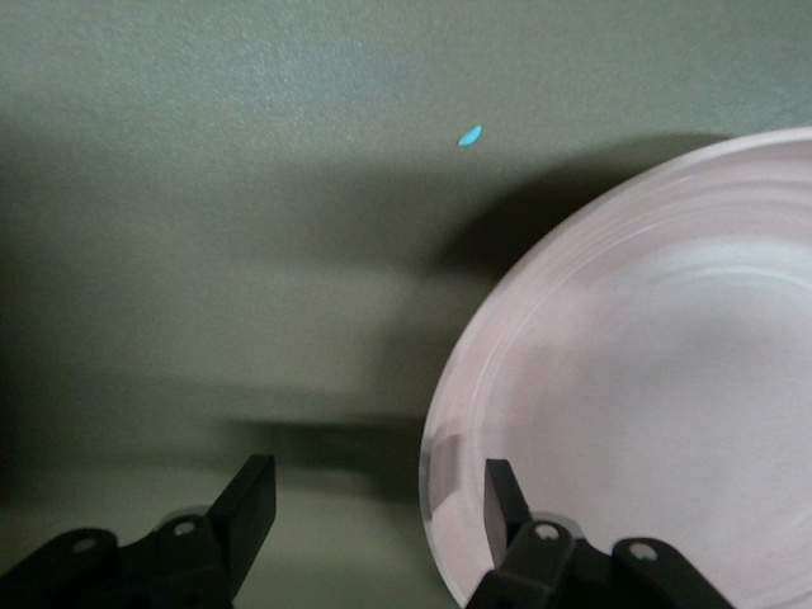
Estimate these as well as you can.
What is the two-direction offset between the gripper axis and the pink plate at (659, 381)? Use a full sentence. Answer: Lining the jaws up with the pink plate at (659, 381) requires a translation of 94 mm to the right and 38 mm up.
